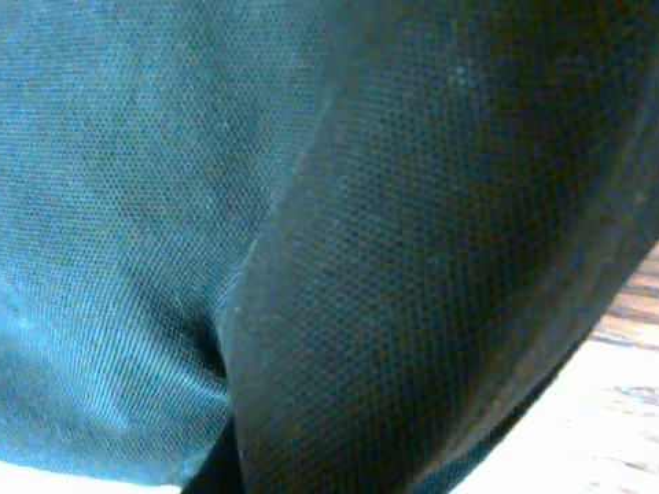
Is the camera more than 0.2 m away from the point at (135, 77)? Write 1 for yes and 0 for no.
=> 0
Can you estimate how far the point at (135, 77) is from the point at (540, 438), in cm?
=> 12.1 cm.
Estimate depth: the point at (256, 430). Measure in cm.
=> 6.8 cm.
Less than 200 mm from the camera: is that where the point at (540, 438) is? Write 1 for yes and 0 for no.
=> 1
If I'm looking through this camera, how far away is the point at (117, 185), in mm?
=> 105 mm.
